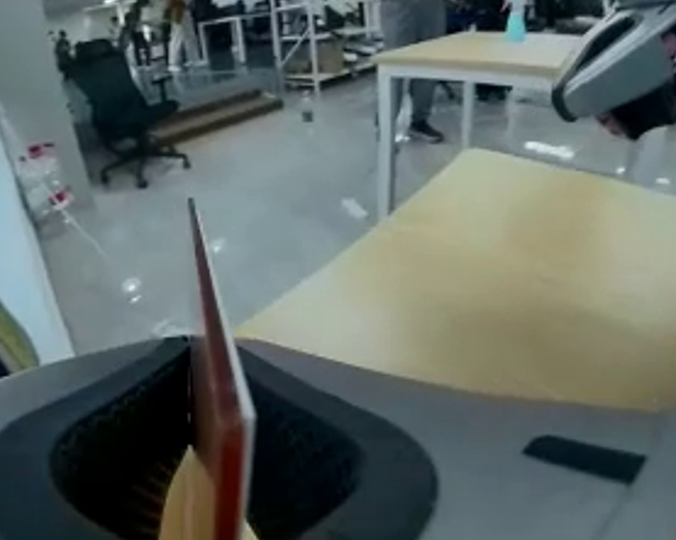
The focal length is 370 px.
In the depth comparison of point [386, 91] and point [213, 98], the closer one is point [386, 91].
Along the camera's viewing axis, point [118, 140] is 2.28 metres out.
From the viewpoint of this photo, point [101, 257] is 1.47 metres away.
